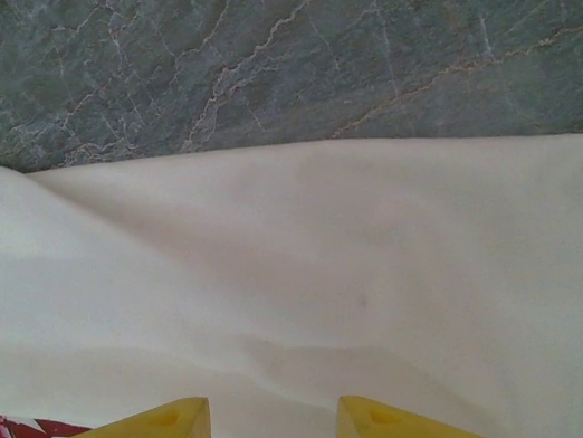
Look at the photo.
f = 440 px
Operator: If air were blown at the cloth at x=437, y=278 from the photo's middle outward, which way would the cloth at x=437, y=278 be pushed, right or left?
Robot: Right.
Operator: Is the cloth at x=437, y=278 closer to the image's right edge than to its left edge?
Robot: Yes.
